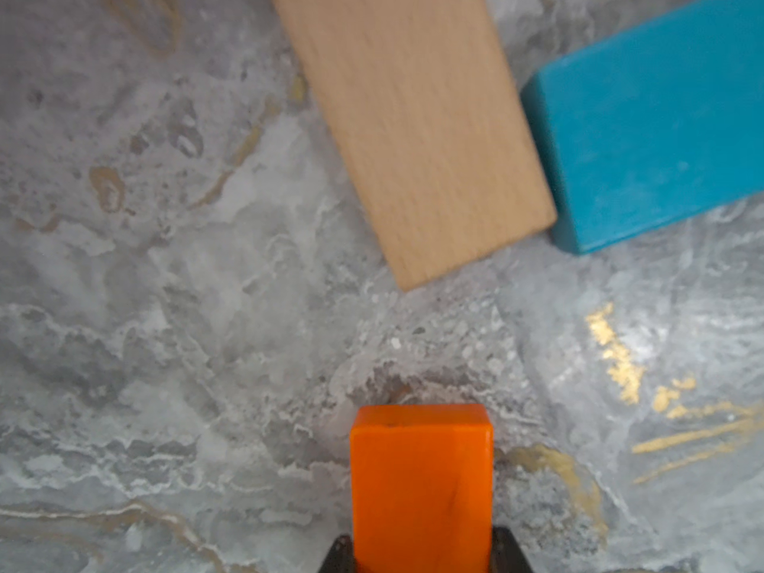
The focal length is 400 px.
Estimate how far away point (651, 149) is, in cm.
6.7
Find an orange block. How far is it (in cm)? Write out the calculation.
Position in the image: (421, 448)
Opposite edges: (353, 536), (490, 536)
Size in the image = 490 - 353 = 137 px
Actual size: about 2.8 cm
Distance = focal length * actual size / size in the image = 400 * 2.8 / 137 = 8.2 cm
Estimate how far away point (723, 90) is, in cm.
6.5
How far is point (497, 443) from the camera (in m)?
0.096
